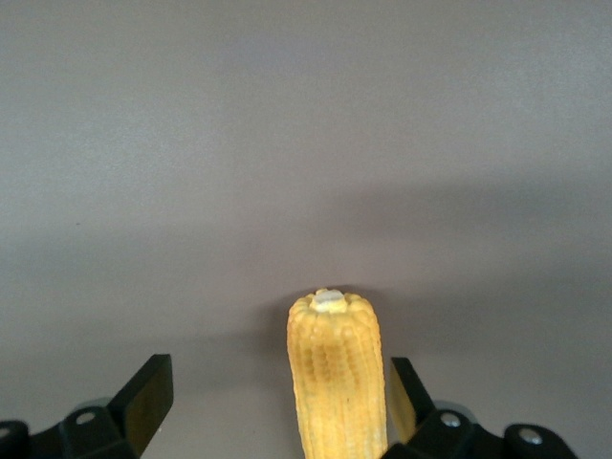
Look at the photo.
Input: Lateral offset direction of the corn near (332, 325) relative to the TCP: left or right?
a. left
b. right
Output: b.
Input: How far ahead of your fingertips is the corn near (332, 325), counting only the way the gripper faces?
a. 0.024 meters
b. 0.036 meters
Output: a.
